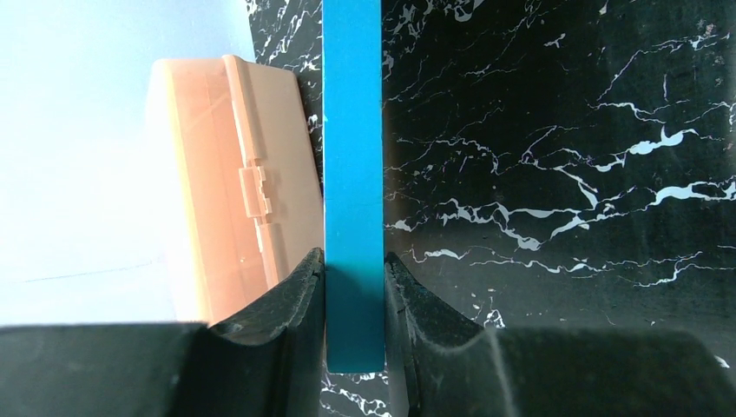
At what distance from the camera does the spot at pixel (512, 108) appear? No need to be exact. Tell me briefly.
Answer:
Its depth is about 32 cm.
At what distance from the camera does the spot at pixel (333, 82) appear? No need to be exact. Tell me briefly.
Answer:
The depth is 12 cm.
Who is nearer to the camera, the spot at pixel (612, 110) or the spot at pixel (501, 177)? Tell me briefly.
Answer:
Closer: the spot at pixel (612, 110)
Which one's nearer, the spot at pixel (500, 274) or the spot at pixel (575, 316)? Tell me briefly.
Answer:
The spot at pixel (575, 316) is nearer.
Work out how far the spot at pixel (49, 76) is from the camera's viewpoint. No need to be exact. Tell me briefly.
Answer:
Depth: 59 cm.
